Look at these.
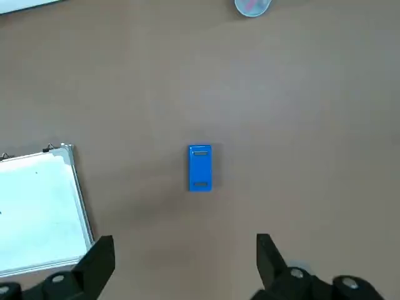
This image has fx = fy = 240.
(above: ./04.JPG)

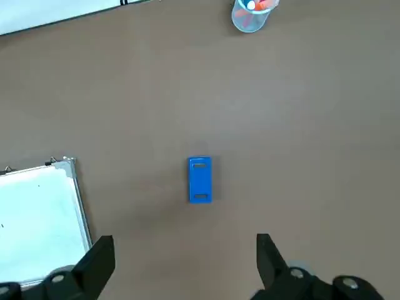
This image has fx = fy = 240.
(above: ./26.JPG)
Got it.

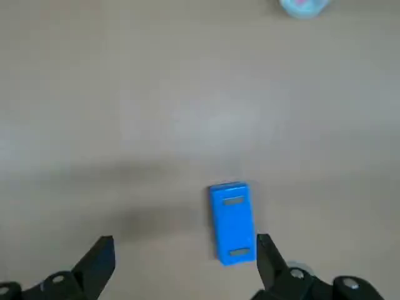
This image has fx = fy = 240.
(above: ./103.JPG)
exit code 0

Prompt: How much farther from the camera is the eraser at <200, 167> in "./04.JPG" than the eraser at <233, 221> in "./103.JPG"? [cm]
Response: 22.0 centimetres

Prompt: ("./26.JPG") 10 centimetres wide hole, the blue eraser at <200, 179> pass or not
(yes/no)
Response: yes

